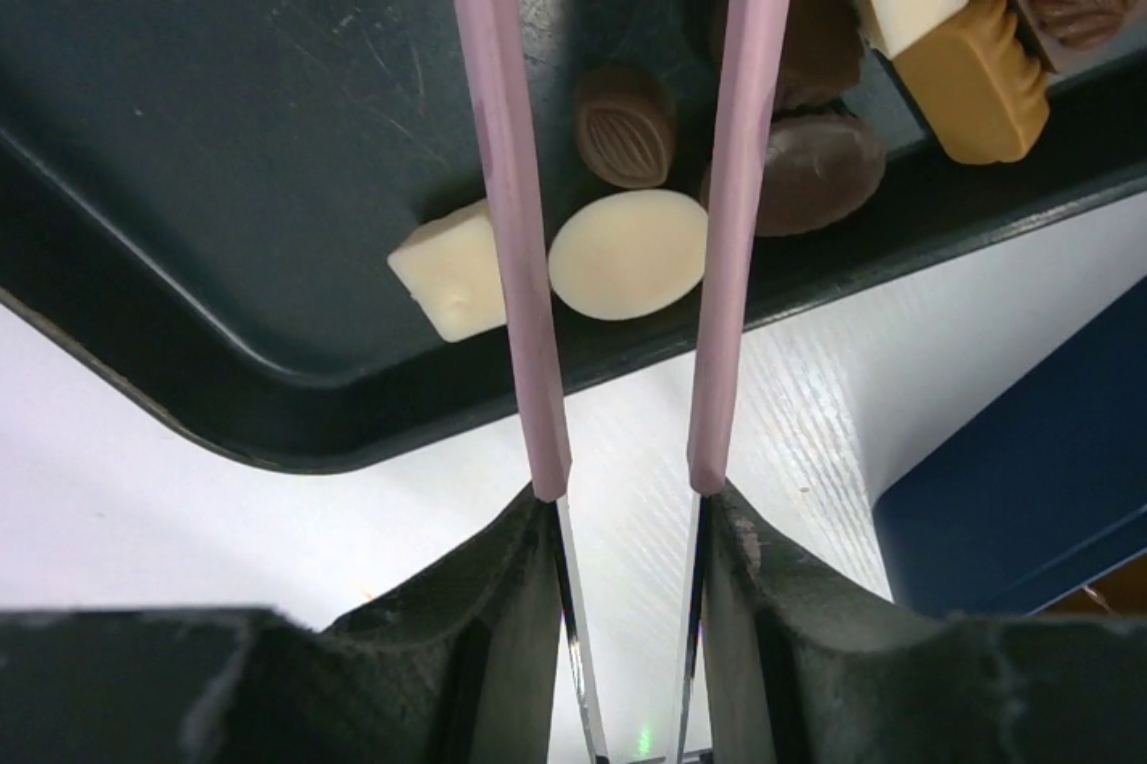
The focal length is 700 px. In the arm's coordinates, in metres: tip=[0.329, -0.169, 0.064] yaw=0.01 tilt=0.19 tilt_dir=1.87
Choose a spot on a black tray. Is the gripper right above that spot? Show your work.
Black tray: pixel (209, 148)
Going straight down, the gripper lands at: (642, 330)
Error right in the image: about -0.098 m
Error up in the image: about 0.051 m
Image right, in the arm's axes = (cos(yaw), sin(yaw)) = (cos(0.01), sin(0.01)) = (1.000, 0.010)
Image up, in the arm's axes = (-sin(yaw), cos(yaw)) = (-0.010, 1.000)
Move = error right * image right + error up * image up = -0.098 * (1.000, 0.010) + 0.051 * (-0.010, 1.000) = (-0.099, 0.050) m
Target = tip + move = (0.329, -0.169) + (-0.099, 0.050) = (0.230, -0.119) m
Distance to move = sqrt((-0.099)^2 + 0.050^2) = 0.111 m
Lined up (within 0.02 m)? 0.111 >= 0.02, so no
